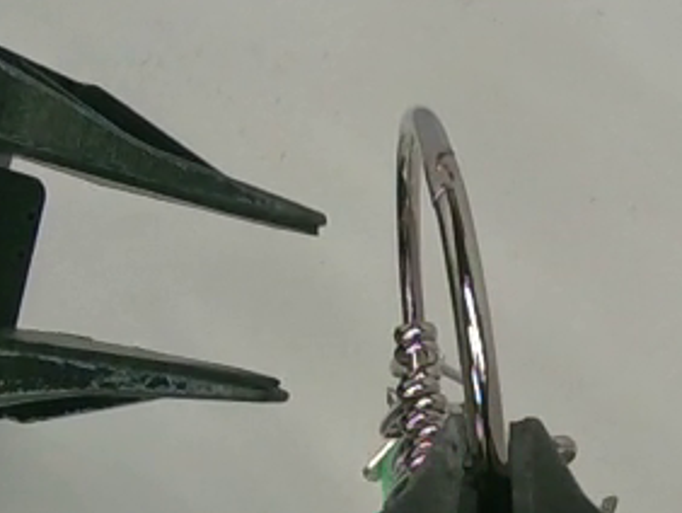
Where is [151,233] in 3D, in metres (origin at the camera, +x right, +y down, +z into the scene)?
(-0.118, -0.013, 0.634)

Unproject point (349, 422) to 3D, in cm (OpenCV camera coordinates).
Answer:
(0.6, 9.6, 54.9)

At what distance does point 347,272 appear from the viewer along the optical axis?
602 millimetres

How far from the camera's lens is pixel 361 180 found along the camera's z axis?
25.11 inches

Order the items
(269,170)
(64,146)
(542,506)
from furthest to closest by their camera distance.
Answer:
(269,170)
(64,146)
(542,506)

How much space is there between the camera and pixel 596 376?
0.54m

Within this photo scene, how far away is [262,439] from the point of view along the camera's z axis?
550 millimetres

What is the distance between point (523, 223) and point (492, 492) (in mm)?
498

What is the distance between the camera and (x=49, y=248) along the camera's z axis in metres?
0.64

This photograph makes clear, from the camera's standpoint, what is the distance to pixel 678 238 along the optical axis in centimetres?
58.6

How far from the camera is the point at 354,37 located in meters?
0.70

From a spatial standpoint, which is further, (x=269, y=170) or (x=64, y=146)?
(x=269, y=170)

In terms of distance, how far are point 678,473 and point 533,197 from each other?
0.20 metres

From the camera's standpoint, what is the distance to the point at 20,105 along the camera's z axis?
0.643ft

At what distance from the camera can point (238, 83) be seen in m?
0.69

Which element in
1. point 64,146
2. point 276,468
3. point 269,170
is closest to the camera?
point 64,146

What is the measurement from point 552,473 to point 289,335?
47.6 cm

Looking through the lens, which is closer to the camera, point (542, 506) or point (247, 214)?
point (542, 506)

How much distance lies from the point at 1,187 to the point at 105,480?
35.1 cm

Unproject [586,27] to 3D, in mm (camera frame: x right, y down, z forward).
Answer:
(181, -169, 687)

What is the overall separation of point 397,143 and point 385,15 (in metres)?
0.12

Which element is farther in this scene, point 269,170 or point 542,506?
point 269,170

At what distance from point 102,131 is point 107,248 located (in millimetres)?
442
